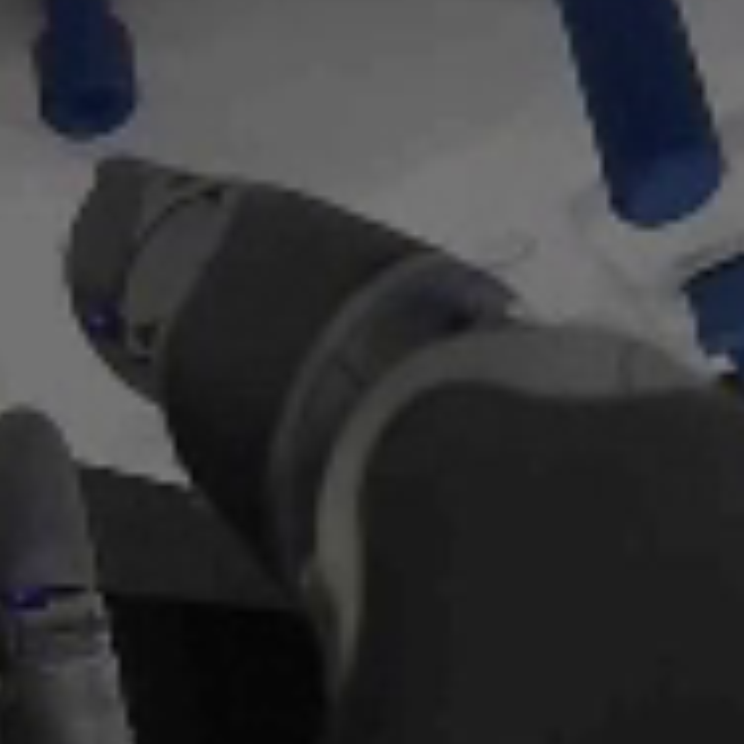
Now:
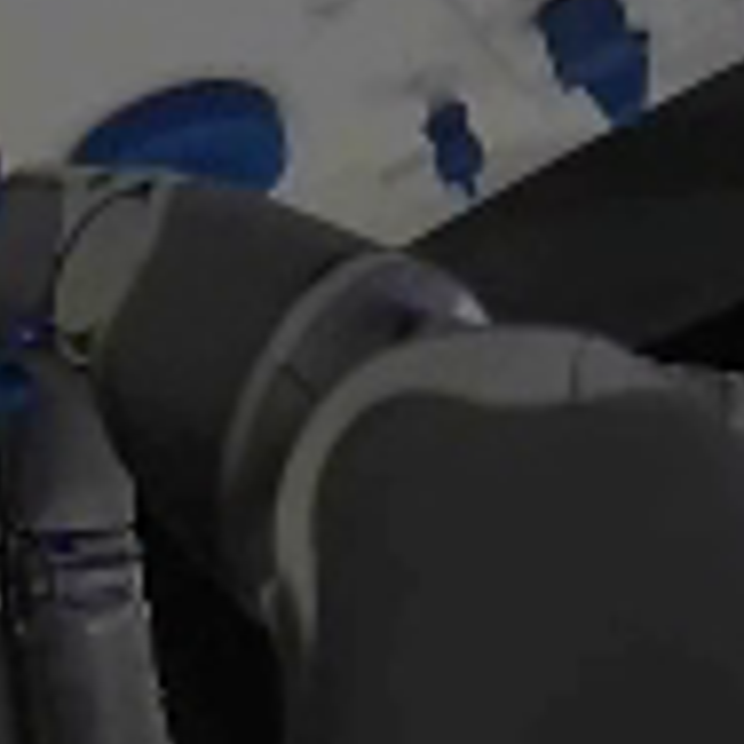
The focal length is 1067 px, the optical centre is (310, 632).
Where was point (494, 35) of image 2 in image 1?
[644, 297]
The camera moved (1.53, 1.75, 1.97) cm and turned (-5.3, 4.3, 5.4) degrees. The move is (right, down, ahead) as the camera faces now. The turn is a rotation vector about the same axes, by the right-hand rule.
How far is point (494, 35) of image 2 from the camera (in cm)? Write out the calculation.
Same point in image 1: (644, 297)
Lens distortion: too large to triangulate
Depth ≈ 25.9 cm
